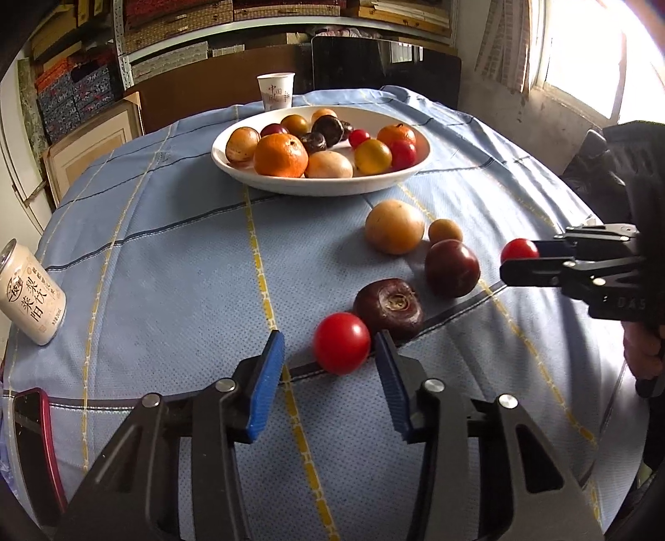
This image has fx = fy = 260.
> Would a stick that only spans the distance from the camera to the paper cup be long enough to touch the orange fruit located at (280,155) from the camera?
yes
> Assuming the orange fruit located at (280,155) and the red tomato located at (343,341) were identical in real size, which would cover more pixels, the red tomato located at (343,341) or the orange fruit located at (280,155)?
the red tomato
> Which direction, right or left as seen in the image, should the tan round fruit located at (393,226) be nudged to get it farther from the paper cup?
right
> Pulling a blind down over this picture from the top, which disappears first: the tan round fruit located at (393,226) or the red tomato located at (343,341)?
the tan round fruit
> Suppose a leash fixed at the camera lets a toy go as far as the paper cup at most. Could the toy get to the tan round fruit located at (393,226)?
yes
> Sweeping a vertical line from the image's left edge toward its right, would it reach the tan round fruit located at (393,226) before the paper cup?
no
